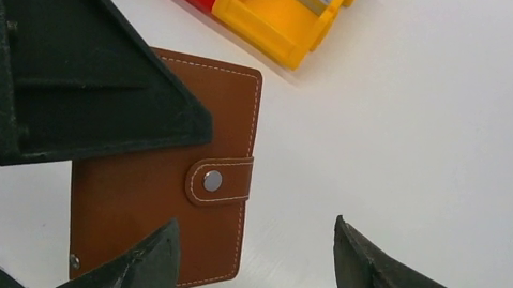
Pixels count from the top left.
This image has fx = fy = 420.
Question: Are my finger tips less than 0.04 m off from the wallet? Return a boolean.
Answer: false

